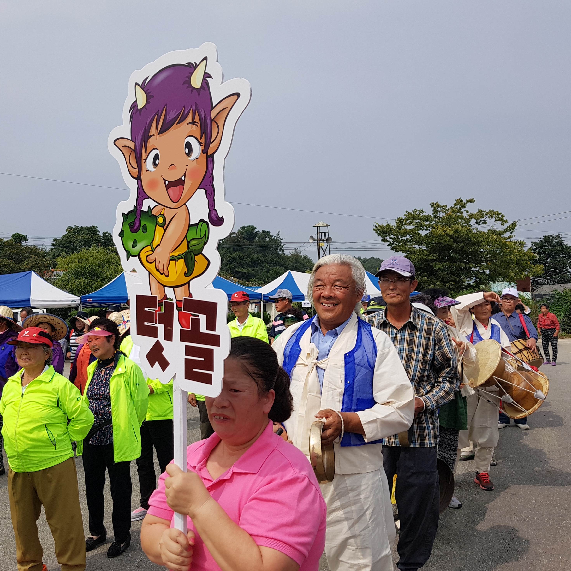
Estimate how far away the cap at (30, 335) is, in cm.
327.0
